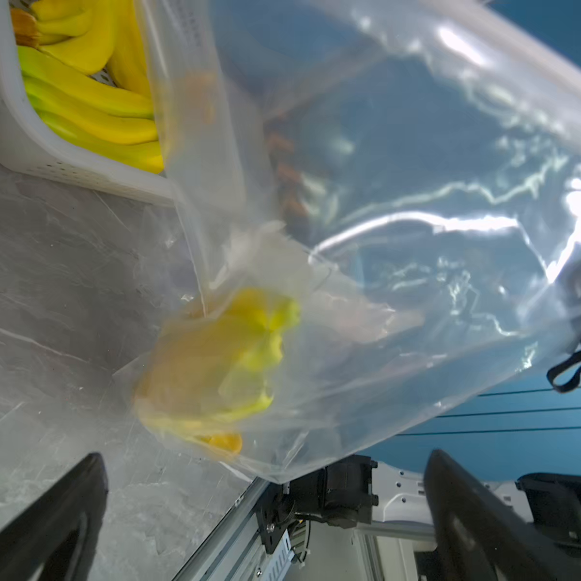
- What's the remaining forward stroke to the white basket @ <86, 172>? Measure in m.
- 0.167 metres.
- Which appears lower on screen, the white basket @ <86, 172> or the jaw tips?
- The jaw tips.
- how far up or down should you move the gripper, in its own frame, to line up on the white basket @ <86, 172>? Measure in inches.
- 2.1 inches up.
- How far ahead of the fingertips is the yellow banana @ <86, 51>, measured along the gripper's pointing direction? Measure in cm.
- 31.6 centimetres.
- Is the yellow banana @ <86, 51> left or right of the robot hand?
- Left.
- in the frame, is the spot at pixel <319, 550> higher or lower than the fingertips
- Lower.
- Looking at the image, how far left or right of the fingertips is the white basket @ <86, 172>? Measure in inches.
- 4.8 inches to the left.
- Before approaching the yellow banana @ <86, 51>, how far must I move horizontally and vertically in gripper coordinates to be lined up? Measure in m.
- 0.176 metres to the left, 0.135 metres up.
